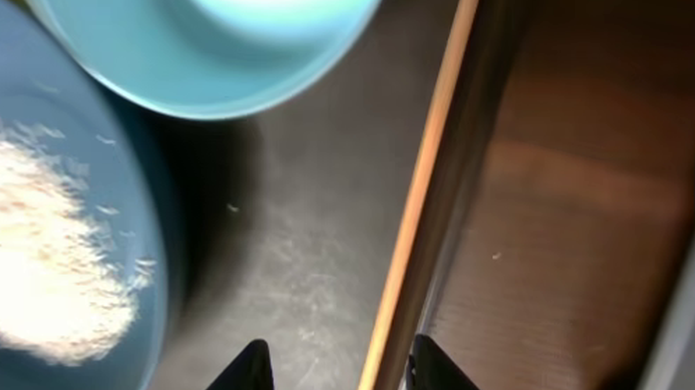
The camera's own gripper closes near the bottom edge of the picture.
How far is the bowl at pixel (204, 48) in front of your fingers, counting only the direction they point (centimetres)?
10.5 cm
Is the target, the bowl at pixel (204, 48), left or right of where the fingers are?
Left
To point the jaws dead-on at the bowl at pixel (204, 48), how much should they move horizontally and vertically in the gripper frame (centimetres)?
Left 4.8 cm; up 5.7 cm
